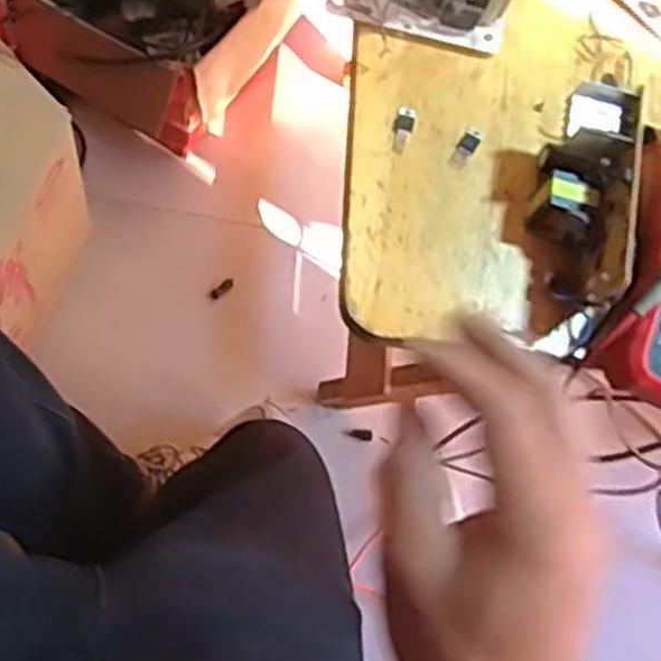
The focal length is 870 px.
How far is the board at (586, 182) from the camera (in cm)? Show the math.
Opposite edges: (594, 82), (575, 310)
Physical size ≈ 12.4 cm
Size in pixels = √((594 - 575)² + (310 - 82)²) = 229 px
Depth = focal length · physical size / size in pixels = 870 · 12.4 / 229 = 47.1 cm
